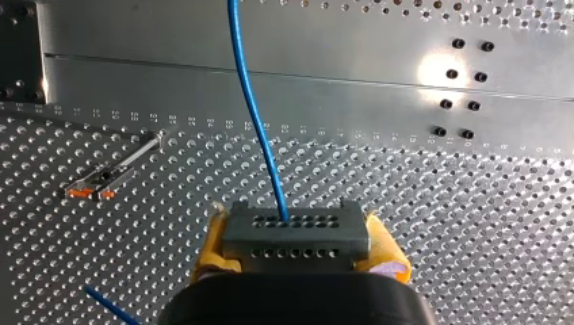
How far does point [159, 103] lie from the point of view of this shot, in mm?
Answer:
Approx. 430 mm.
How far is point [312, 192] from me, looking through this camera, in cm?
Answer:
Approx. 46.2 cm.
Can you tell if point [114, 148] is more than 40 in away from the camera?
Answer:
Nope.
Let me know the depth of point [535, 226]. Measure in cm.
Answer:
Approx. 47.7 cm.
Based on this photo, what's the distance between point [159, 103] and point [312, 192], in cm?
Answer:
Approx. 19.2 cm.
